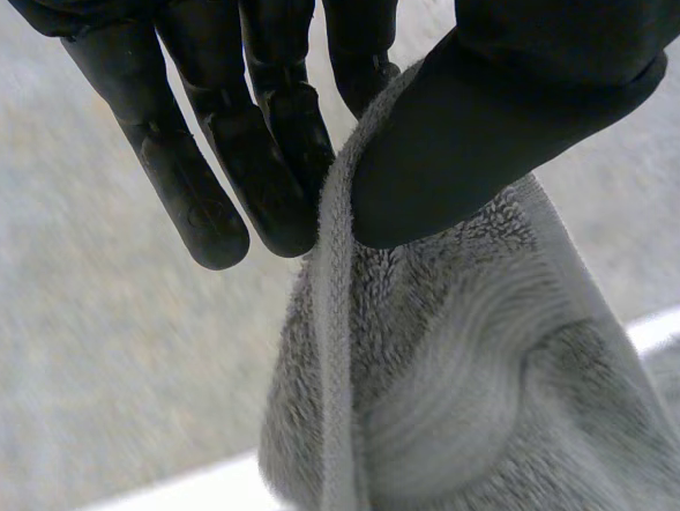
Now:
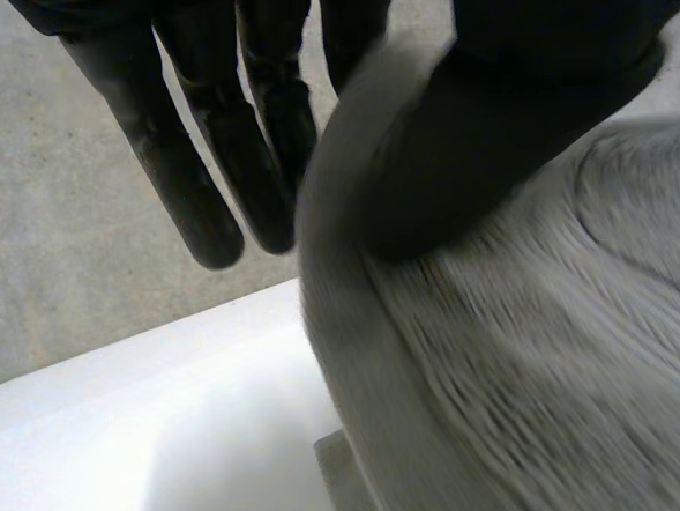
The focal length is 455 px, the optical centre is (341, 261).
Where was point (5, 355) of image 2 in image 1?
out of view
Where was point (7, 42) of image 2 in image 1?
[41, 224]
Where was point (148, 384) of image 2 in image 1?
out of view
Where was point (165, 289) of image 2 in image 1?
[142, 455]
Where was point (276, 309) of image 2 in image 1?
[250, 487]
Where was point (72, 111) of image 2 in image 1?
[84, 283]
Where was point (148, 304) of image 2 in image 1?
[122, 470]
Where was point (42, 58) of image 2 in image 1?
[67, 237]
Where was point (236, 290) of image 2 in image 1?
[212, 458]
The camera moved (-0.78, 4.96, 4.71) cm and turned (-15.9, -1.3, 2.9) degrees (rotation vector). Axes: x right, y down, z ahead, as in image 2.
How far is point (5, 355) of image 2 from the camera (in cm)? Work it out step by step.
Same point in image 1: out of view, so can't triangulate
Depth ~ 46.6 cm
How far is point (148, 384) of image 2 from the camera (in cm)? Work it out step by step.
Same point in image 1: out of view, so can't triangulate
Depth ~ 34.9 cm
